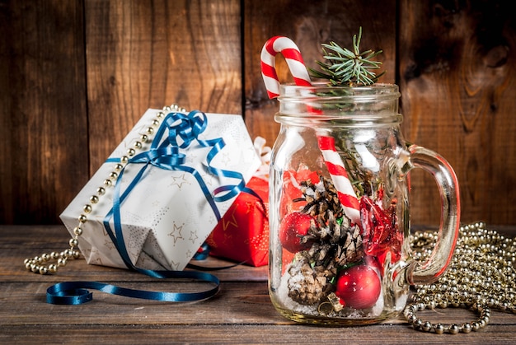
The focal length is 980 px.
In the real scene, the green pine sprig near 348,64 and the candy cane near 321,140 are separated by 5.4cm, point to point.
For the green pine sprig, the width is 4.8cm.
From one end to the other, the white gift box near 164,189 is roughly 16.0cm.
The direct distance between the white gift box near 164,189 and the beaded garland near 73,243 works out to 8.3cm.
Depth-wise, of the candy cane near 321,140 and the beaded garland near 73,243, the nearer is the candy cane.
